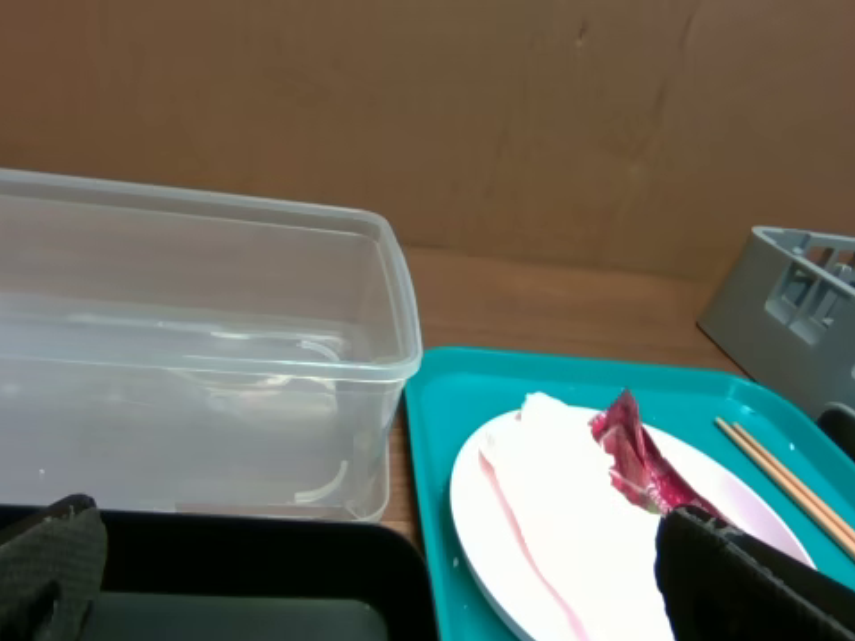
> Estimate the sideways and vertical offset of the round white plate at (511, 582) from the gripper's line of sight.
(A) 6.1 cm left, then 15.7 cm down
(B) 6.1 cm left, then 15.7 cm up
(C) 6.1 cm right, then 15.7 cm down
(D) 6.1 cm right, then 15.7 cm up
C
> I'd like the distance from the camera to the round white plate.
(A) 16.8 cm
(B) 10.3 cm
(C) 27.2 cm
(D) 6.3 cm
C
